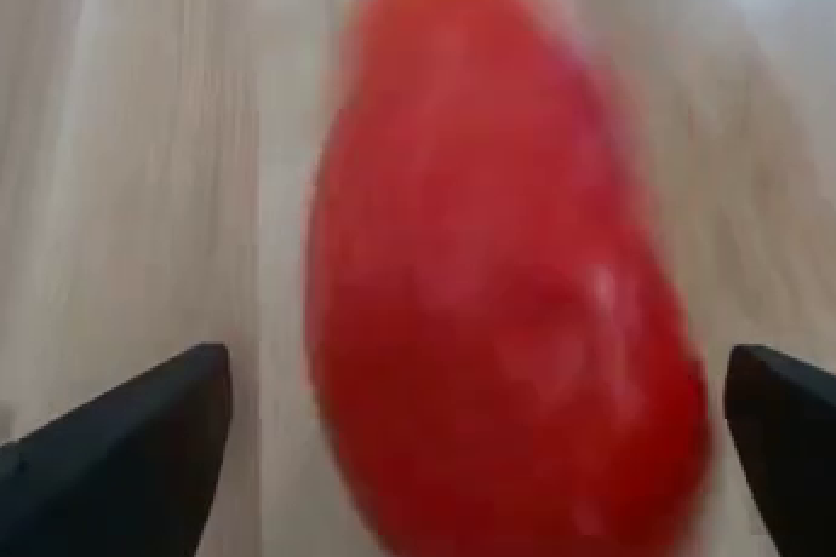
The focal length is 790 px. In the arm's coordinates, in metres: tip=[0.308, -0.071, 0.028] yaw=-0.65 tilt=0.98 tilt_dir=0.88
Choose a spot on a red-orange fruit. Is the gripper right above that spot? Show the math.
Red-orange fruit: pixel (502, 284)
Where the gripper would land: (494, 379)
Gap right in the image ≈ 0.001 m
Gap up in the image ≈ 0.009 m
Image right, in the arm's axes = (cos(yaw), sin(yaw)) = (cos(-0.65), sin(-0.65)) = (0.796, -0.605)
Image up, in the arm's axes = (-sin(yaw), cos(yaw)) = (0.605, 0.796)
Move = gap right · image right + gap up · image up = 0.001 · (0.796, -0.605) + 0.009 · (0.605, 0.796) = (0.006, 0.007) m
Target = tip + move = (0.308, -0.071) + (0.006, 0.007) = (0.314, -0.064) m
Distance to move = √(0.006² + 0.007²) = 0.009 m
Lined up (within 0.02 m)? 0.009 < 0.02, so yes
